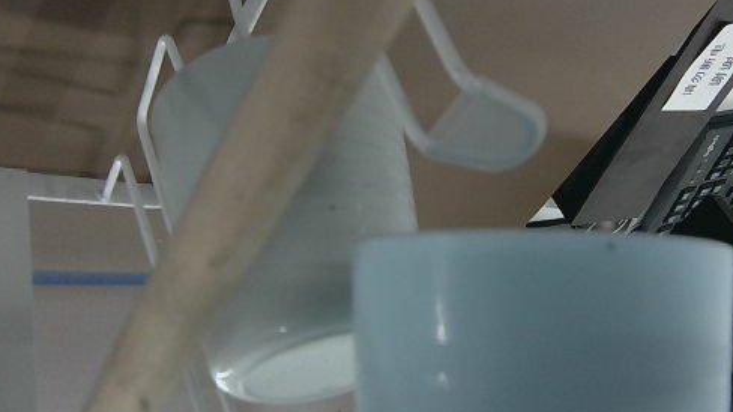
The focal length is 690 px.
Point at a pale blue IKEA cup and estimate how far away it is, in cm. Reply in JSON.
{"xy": [545, 372], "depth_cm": 9.5}
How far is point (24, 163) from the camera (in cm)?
28.6
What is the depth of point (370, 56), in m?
0.089
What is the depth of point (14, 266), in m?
0.254
